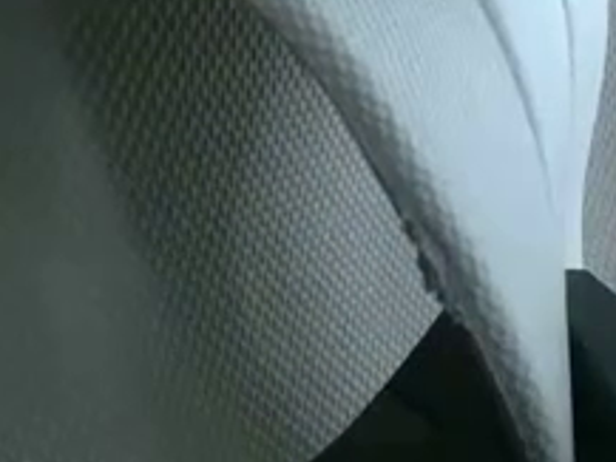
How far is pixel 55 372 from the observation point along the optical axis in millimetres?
124

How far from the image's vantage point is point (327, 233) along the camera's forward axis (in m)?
0.125

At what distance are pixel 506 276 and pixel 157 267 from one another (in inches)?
2.32

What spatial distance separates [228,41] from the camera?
0.112 metres

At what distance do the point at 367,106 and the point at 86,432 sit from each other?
0.071 m

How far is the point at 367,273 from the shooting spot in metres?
0.127

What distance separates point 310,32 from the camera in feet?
0.236

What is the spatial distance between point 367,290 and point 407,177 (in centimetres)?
5.7

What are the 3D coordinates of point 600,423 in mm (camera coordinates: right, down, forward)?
(24, 16, 74)

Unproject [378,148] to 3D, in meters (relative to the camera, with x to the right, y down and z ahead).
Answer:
(0.006, -0.006, 0.072)

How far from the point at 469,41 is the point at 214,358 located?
5.9 cm

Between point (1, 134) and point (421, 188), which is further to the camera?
point (1, 134)

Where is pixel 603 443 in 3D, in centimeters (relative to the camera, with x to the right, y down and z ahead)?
(2.4, 1.7, 7.3)

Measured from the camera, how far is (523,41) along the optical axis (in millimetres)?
103

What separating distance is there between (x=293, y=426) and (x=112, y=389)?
2.4 centimetres

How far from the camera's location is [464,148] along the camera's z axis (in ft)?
0.263

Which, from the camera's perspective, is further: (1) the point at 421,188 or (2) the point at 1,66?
(2) the point at 1,66

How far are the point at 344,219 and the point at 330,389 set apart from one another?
0.93 inches

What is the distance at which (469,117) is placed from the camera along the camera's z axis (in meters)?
0.083

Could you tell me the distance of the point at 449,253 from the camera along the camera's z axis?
0.244 ft
